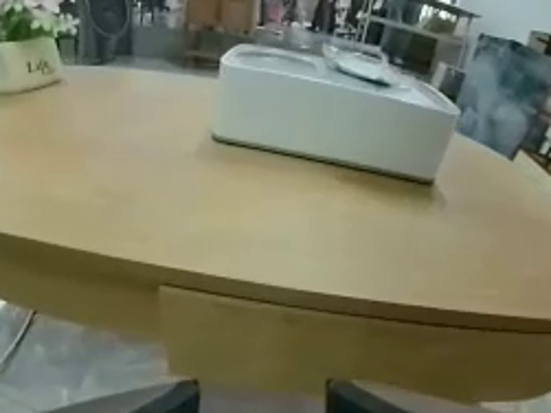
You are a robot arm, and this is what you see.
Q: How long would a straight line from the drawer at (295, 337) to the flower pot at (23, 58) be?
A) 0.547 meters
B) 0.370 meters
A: A
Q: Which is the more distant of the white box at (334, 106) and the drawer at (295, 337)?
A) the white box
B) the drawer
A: A
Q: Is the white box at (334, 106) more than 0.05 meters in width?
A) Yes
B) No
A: A
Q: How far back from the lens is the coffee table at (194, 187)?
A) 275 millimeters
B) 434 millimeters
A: A
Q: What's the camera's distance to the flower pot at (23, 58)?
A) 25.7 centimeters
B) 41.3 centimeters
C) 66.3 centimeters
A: B
